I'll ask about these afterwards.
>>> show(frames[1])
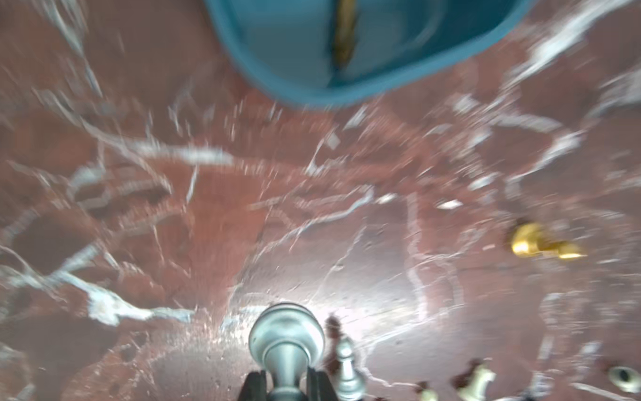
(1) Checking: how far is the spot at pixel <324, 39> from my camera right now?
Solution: Estimated at 203 millimeters.
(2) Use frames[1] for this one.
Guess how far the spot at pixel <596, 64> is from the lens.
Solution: The depth is 261 millimeters.
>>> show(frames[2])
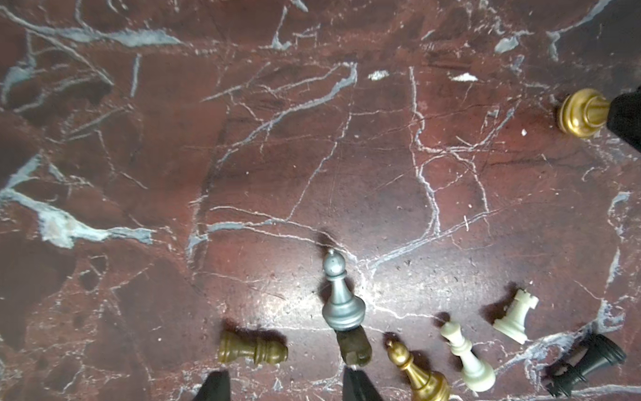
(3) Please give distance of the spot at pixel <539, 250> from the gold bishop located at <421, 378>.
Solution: Roughly 105 millimeters.
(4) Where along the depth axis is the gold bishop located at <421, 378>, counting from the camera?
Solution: It's 203 millimeters away.
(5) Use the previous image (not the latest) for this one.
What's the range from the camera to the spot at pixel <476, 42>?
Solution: Depth: 161 millimeters.
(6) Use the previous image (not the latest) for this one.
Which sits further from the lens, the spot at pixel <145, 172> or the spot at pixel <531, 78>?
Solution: That would be the spot at pixel <531, 78>.
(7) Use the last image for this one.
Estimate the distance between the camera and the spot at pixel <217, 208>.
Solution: I'd say 182 millimeters.
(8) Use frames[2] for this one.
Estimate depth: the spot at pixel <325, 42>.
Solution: Roughly 177 millimeters.
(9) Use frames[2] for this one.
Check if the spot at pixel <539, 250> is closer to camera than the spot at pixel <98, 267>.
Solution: No.
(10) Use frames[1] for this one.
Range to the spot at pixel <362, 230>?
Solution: 232 millimeters from the camera.
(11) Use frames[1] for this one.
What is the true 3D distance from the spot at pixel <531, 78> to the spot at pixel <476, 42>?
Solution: Estimated: 118 millimeters.
